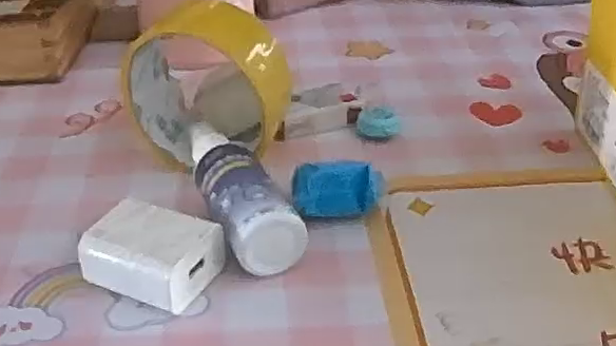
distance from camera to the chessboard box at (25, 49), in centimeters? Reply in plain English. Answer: From the lens, the chessboard box at (25, 49) is about 55.5 cm away.
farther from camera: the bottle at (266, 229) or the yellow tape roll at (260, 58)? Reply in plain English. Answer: When the bottle at (266, 229) and the yellow tape roll at (260, 58) are compared by camera distance, the farther is the yellow tape roll.
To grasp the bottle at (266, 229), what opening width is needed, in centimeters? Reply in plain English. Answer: The physical width of the bottle at (266, 229) comes out to 3.4 cm.
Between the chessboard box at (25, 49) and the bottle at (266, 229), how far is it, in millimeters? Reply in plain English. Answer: The bottle at (266, 229) and the chessboard box at (25, 49) sit about 285 mm from each other.
